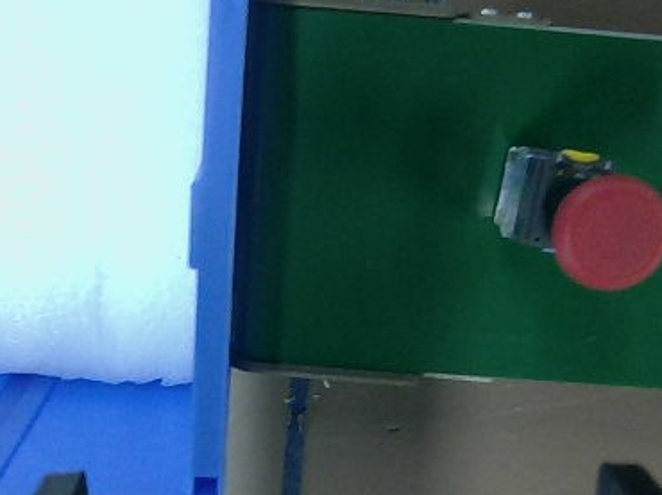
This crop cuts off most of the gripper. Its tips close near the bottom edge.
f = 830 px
(1) am I lined up on the red button at pixel (611, 224) to within 2 in
Write 1 for yes and 0 for no.
Solution: 0
